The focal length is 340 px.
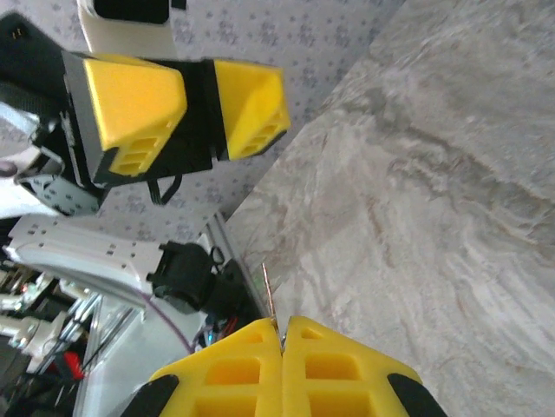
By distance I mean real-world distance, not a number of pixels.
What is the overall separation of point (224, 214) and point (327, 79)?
15.71 inches

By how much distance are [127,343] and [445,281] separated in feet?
2.444

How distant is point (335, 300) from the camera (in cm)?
41.2

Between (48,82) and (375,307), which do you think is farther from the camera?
(375,307)

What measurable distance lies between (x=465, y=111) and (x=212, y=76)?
354 mm

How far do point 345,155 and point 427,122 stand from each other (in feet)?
0.453

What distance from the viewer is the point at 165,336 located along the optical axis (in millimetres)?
677

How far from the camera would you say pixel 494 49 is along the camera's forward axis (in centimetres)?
43.9

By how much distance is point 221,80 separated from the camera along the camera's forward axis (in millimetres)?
192

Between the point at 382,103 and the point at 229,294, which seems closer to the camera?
the point at 229,294

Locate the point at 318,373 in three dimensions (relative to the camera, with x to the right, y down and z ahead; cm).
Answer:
(0.9, 3.6, 7.3)

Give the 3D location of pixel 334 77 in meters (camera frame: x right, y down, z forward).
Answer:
(0.130, -0.306, 0.789)

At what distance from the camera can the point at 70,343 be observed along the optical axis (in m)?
1.179

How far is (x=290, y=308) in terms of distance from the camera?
1.507 ft

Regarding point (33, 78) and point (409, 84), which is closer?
point (33, 78)

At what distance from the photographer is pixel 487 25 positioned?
1.555 ft

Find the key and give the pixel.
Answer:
(269,293)

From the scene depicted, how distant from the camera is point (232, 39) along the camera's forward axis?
685mm
